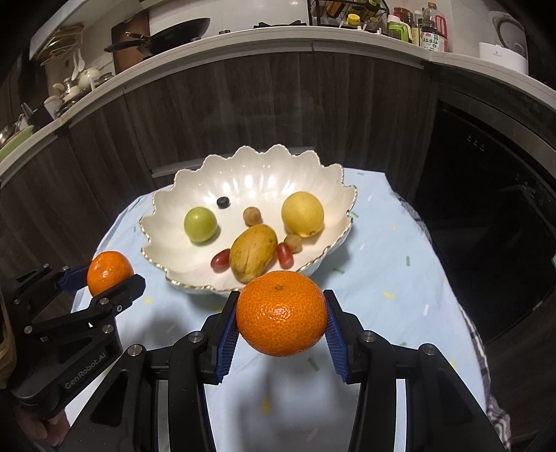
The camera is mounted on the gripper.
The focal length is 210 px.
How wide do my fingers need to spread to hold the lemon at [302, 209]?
5.1 cm
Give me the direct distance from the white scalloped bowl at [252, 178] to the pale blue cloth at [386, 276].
26.7 cm
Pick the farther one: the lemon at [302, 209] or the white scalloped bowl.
the white scalloped bowl
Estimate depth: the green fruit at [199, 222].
26.7 cm
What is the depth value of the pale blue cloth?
22.9 cm
